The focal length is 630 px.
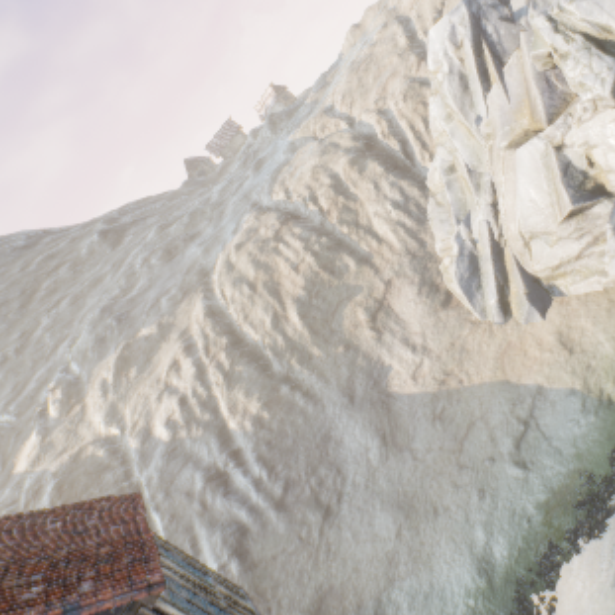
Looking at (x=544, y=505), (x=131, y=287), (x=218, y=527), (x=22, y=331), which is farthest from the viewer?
(x=22, y=331)

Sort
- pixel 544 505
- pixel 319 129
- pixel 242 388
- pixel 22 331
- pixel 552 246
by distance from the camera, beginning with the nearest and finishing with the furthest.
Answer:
pixel 544 505, pixel 552 246, pixel 242 388, pixel 319 129, pixel 22 331

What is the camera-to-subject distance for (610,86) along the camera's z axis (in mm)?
22162

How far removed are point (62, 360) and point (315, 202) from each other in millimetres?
36048

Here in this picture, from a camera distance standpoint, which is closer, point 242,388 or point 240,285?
point 242,388

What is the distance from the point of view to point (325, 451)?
34906 millimetres

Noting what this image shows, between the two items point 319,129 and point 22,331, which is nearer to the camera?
point 319,129

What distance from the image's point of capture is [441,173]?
1400 inches

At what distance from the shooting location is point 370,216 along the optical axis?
136 ft

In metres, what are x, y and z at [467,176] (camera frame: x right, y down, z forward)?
(8.71, -7.09, 32.98)

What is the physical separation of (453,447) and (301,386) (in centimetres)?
1241

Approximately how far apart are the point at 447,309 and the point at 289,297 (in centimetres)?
1344

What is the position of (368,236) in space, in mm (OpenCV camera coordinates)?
(4051, -4741, 40920)

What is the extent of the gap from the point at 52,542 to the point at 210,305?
4067cm

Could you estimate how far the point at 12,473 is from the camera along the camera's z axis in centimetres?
5896

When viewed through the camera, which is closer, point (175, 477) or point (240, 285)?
point (175, 477)

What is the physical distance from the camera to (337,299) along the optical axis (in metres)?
40.5

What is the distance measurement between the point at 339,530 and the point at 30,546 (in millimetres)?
21082

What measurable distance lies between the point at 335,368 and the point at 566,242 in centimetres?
1602

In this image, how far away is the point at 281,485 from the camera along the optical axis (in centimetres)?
3506

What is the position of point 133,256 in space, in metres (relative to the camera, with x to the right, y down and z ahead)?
(-20.82, -6.95, 81.38)

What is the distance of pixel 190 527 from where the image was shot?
123 ft

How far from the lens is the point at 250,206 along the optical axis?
203 ft
